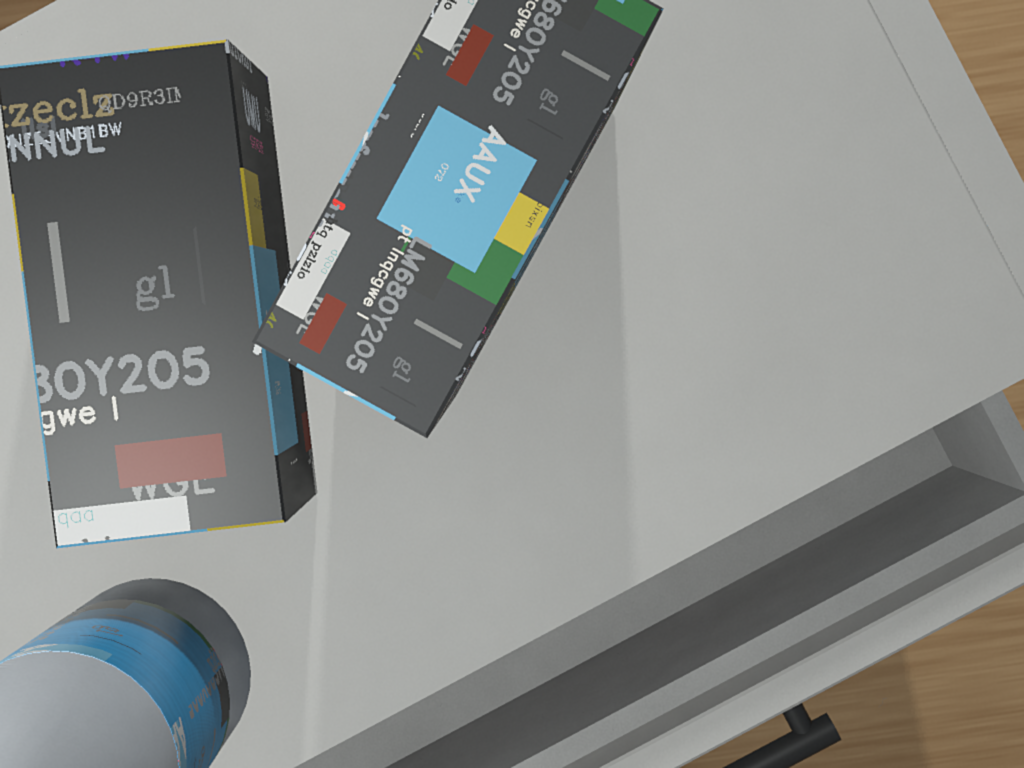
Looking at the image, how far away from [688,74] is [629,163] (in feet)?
0.106

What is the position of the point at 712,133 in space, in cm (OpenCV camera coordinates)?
(6.1, -7.6, 53.2)

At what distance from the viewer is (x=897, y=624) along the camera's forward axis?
0.556 meters

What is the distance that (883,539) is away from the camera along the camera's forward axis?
0.620m

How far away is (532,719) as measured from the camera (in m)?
0.633

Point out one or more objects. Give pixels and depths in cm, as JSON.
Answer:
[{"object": "box", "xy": [155, 291], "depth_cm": 45.9}]

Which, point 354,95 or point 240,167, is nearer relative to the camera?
point 240,167

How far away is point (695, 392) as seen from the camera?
535 millimetres

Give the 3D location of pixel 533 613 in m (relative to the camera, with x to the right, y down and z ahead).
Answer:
(0.007, 0.070, 0.538)

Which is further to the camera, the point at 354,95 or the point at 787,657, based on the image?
the point at 787,657

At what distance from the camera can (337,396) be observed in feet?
1.756

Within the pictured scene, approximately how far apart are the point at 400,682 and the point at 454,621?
0.025 meters

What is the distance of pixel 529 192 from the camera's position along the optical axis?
0.355 meters

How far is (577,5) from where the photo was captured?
0.353 m

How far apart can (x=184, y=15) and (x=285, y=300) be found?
20.5 centimetres

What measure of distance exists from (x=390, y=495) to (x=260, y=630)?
0.058m

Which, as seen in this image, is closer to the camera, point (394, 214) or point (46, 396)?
point (394, 214)

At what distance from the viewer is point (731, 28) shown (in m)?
0.530
